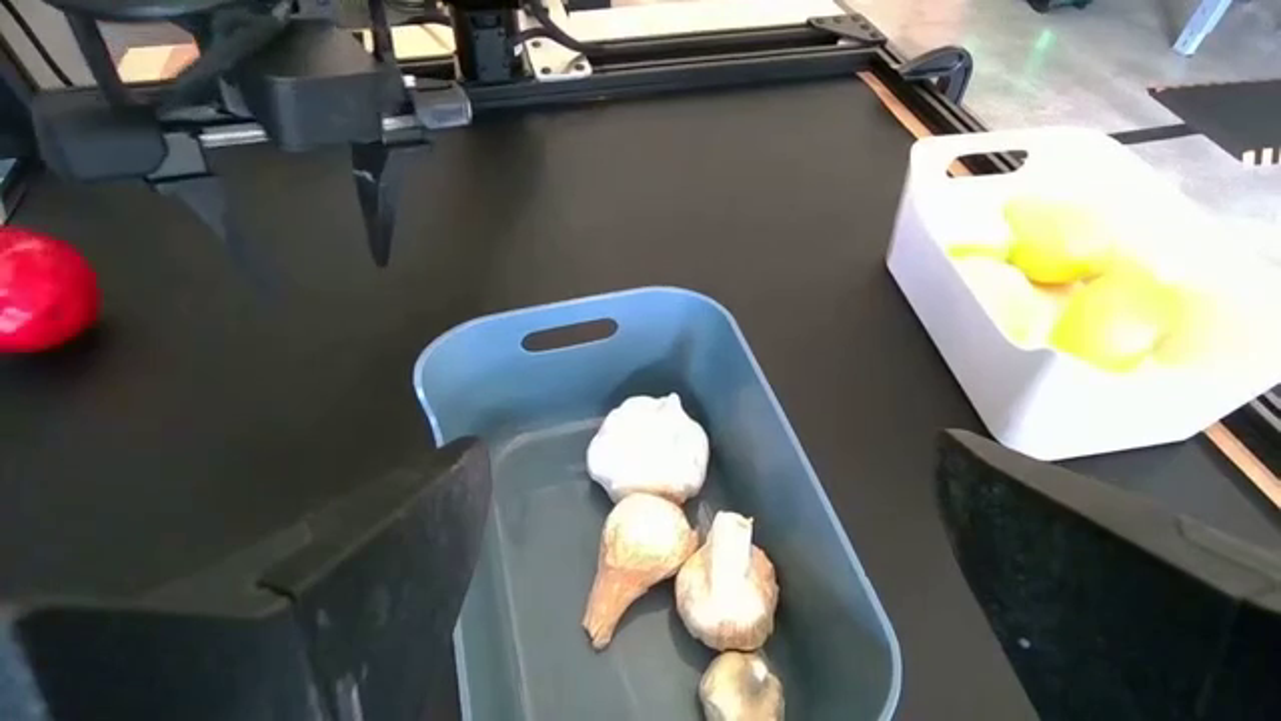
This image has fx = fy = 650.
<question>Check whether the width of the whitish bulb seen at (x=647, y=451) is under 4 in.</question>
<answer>Yes</answer>
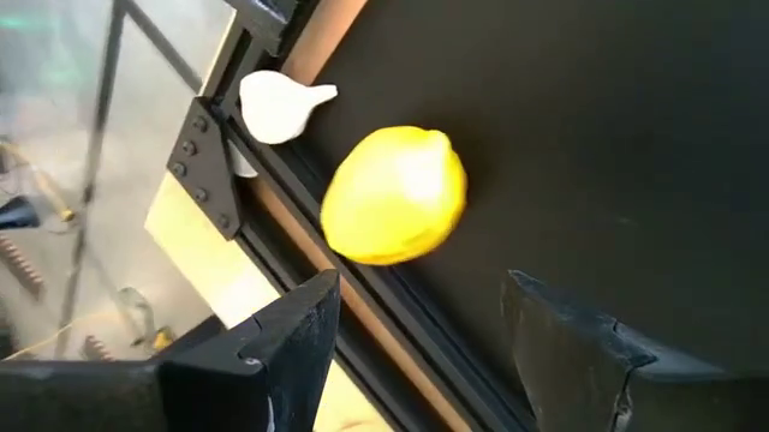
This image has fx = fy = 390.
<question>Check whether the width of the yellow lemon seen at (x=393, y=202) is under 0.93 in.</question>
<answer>No</answer>
